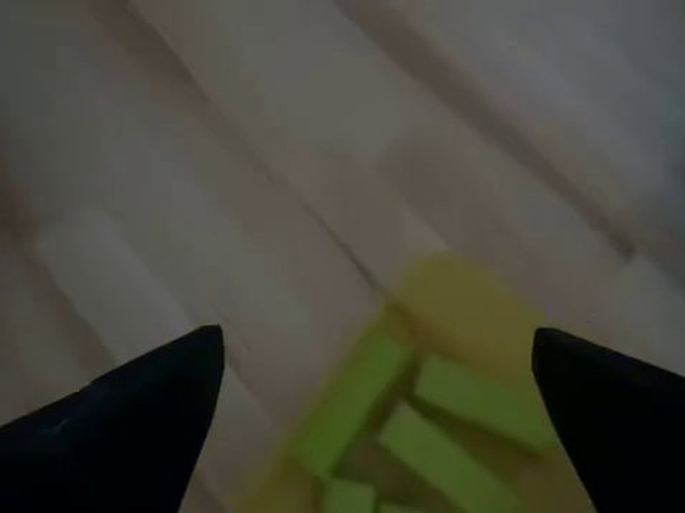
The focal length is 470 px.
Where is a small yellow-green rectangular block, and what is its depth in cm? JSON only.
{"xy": [348, 496], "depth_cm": 23.1}
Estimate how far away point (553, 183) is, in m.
0.298
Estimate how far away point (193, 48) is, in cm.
30.0
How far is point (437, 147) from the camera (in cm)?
29.7
